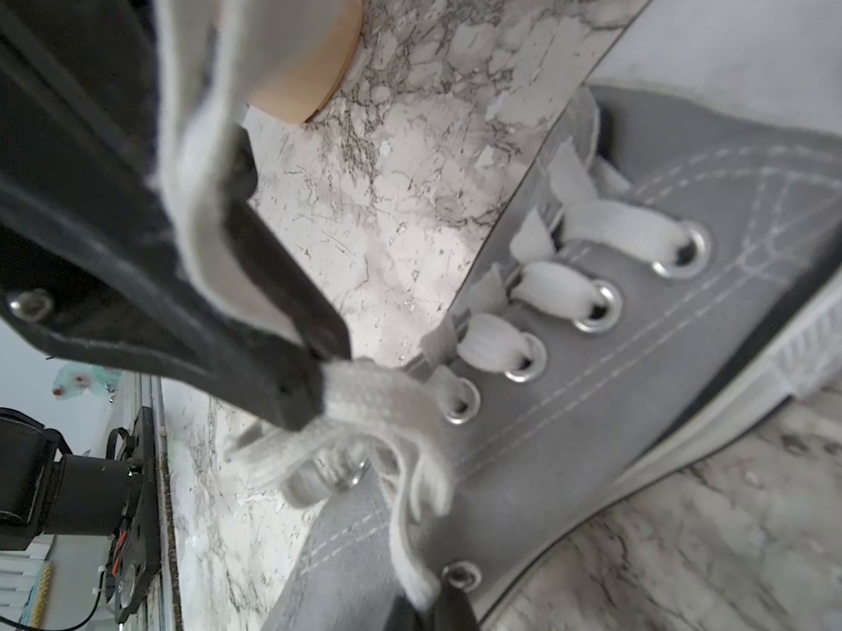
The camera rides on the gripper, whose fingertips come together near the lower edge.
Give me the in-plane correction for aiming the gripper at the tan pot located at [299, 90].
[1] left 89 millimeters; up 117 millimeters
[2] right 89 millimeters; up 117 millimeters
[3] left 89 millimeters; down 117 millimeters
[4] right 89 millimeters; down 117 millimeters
1
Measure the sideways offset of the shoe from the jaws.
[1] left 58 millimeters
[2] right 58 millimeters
2
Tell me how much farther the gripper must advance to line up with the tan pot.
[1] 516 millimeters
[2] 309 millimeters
2
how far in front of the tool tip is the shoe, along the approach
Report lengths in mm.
16 millimeters
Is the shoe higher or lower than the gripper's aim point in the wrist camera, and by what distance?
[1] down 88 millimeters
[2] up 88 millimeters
2
